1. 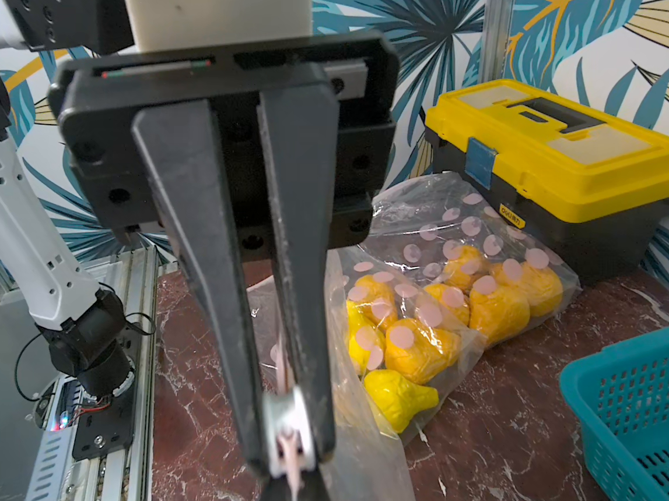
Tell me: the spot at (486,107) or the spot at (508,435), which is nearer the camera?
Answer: Going with the spot at (508,435).
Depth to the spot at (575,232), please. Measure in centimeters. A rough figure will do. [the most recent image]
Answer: Looks like 51 cm.
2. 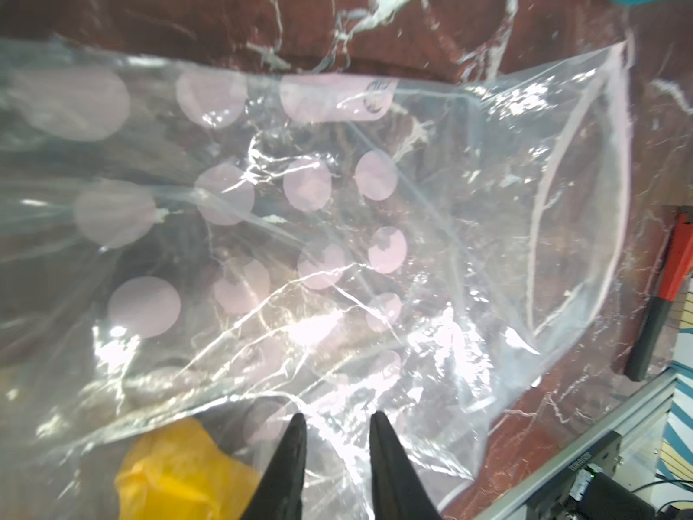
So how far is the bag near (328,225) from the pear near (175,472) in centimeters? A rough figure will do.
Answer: Around 13 cm.
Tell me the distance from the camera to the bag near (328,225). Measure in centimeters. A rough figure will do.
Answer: Roughly 16 cm from the viewpoint.
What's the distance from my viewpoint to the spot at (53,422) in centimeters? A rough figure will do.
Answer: Roughly 12 cm.
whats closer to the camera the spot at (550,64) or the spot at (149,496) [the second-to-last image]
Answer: It looks like the spot at (149,496) is nearer.
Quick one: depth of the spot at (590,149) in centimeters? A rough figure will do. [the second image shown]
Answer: I'd estimate 27 cm.
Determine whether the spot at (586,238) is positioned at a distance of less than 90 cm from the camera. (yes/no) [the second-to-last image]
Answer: yes
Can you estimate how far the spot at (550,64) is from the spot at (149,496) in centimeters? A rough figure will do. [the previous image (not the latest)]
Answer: Estimated: 83 cm.
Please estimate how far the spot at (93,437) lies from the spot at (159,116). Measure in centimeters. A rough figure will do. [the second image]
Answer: Just about 13 cm.
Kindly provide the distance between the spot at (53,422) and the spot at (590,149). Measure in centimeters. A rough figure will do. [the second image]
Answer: They're about 40 cm apart.
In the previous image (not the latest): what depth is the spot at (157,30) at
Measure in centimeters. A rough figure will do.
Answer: Roughly 10 cm from the viewpoint.
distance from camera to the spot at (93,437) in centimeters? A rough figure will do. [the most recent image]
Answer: 13 cm, roughly.
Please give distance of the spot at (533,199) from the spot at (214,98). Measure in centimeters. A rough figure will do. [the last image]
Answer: They're about 24 cm apart.
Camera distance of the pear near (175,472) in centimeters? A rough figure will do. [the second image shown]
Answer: 12 cm.
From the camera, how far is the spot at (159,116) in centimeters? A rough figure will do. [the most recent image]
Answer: The spot at (159,116) sits about 11 cm away.
